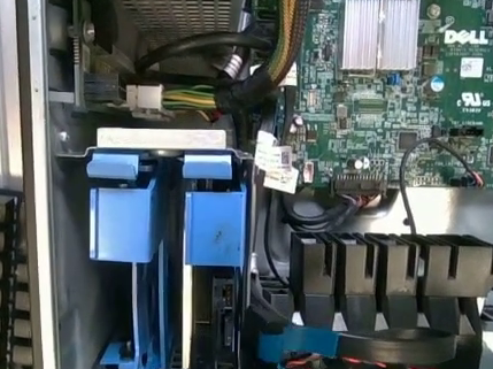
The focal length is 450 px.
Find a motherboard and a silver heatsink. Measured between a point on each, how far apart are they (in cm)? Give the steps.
Motherboard: pixel (406, 61), depth ≈ 26.7 cm
Silver heatsink: pixel (380, 23), depth ≈ 26.7 cm
Offset in the image plane ≈ 2.7 cm
Depth offset = 26.7 − 26.7 = 0.0 cm
Total distance = √(offset in the image plane² + depth offset²) = √(2.7² + 0.0²) = 2.7 cm
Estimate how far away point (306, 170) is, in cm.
28.9
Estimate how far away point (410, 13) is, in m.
0.264
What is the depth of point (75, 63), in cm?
16.4
